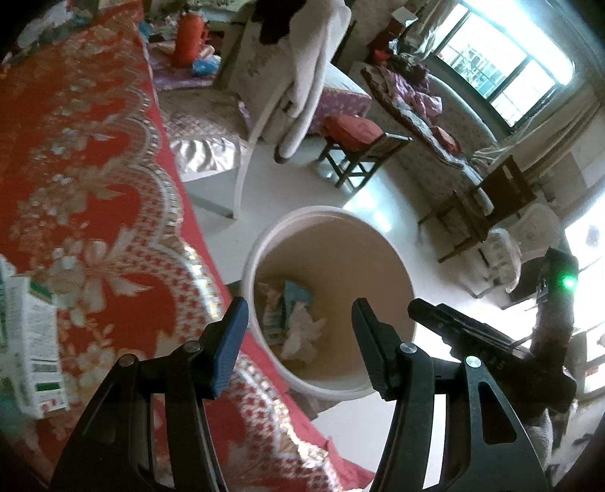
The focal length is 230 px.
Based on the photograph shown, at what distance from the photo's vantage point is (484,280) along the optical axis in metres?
1.817

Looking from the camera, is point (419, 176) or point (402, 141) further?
point (419, 176)

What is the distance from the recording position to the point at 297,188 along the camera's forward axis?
1.307 meters

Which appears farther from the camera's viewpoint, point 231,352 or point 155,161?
point 155,161

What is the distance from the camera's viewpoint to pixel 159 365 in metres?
0.067

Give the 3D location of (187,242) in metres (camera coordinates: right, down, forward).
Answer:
(-0.102, -0.004, 0.195)

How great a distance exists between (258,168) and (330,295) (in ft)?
3.222

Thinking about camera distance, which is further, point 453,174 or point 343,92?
point 453,174

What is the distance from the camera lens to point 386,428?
33.37 inches

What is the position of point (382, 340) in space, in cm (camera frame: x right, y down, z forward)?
(3.3, 3.7, 8.4)

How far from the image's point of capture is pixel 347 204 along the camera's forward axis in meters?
1.424

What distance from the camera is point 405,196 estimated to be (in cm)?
176.0

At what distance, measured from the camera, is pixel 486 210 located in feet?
4.683

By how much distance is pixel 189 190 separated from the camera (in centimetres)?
103.6

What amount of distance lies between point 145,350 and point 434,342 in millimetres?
1557

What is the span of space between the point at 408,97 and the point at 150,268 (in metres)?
2.527

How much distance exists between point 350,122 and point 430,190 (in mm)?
1071

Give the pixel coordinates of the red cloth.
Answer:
(95, 170)
